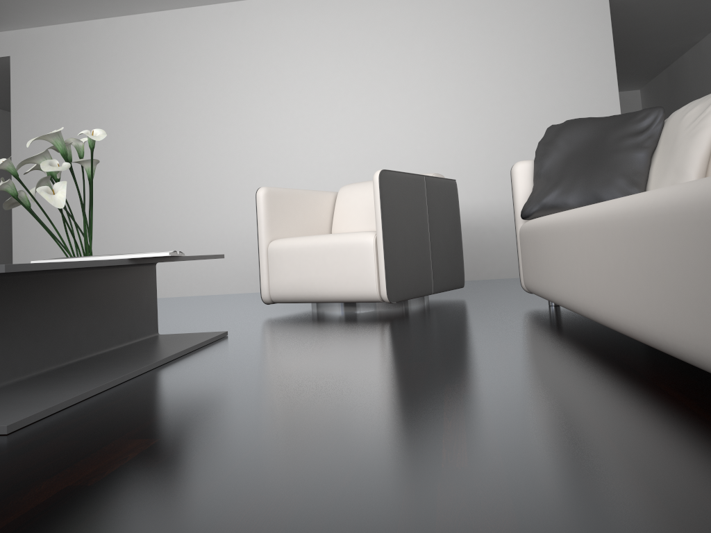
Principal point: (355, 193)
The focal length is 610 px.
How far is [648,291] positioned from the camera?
1185 mm

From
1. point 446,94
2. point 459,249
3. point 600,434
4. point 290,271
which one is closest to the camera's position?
point 600,434

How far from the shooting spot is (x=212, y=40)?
5.29m

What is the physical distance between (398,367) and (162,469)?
748mm

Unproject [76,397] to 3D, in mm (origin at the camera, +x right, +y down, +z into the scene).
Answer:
(-620, 453, 1357)

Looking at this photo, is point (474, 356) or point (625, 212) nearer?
point (625, 212)

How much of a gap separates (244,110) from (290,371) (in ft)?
12.8

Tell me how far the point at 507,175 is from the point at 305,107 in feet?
5.70

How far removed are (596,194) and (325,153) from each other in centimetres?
291

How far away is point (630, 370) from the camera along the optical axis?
1.32m

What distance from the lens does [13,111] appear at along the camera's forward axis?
18.1 feet

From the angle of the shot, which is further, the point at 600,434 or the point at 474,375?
the point at 474,375

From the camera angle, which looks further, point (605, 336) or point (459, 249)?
point (459, 249)

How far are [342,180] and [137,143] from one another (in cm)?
184

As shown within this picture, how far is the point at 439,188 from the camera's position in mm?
3281

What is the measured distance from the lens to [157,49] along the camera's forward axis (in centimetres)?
536

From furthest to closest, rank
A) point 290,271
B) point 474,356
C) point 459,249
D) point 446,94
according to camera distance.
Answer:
point 446,94 → point 459,249 → point 290,271 → point 474,356

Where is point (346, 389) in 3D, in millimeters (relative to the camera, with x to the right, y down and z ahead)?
(-20, 426, 1323)

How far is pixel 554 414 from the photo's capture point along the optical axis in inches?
40.8

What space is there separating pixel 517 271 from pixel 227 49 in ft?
9.97

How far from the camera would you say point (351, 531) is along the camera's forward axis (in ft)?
2.15

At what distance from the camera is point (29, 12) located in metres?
5.23

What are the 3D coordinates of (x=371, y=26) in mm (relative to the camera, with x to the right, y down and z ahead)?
(130, -1390, 5082)
